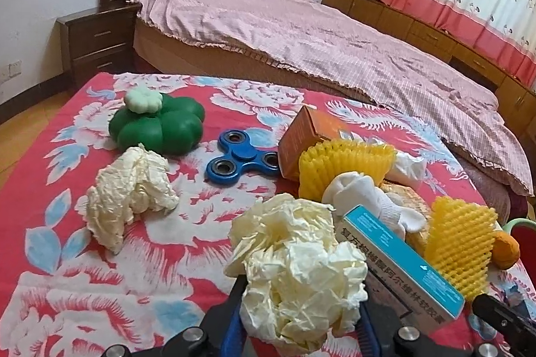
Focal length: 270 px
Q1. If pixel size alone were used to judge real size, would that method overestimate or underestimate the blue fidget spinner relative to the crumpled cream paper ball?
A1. Underestimate

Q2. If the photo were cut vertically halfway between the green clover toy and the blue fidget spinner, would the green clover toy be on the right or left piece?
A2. Left

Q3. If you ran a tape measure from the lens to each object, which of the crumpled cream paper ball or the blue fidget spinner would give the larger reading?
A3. The blue fidget spinner

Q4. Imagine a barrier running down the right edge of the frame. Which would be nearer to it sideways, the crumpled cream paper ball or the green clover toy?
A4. The crumpled cream paper ball

